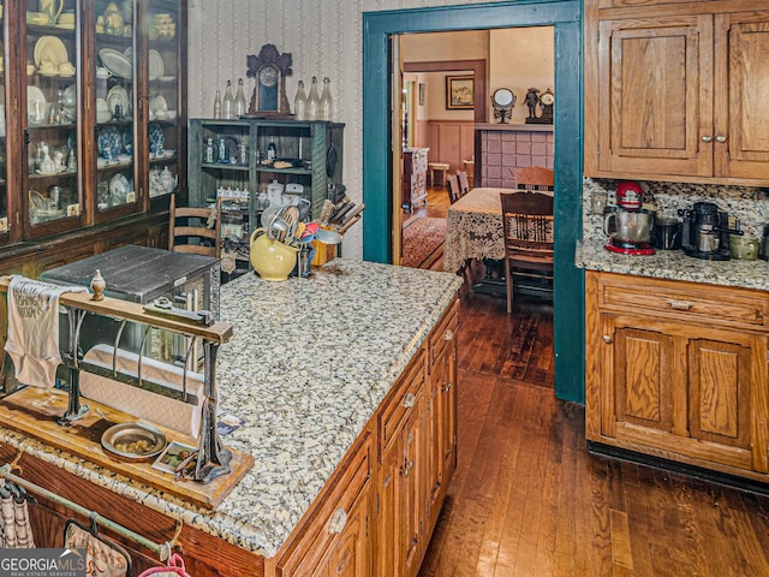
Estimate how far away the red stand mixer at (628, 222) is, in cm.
289.3
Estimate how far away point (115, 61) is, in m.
3.846
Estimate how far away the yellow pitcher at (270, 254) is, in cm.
232.6
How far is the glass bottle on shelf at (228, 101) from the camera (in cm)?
415.6
